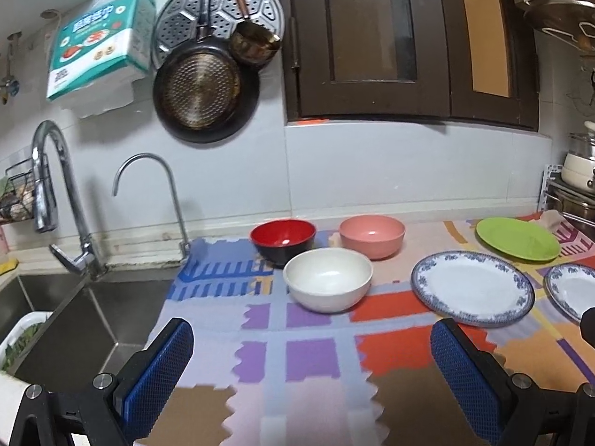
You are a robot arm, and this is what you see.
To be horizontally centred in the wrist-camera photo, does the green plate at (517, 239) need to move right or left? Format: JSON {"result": "left"}
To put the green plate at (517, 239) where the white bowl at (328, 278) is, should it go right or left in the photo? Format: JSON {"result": "left"}
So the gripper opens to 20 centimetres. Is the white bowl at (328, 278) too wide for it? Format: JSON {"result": false}
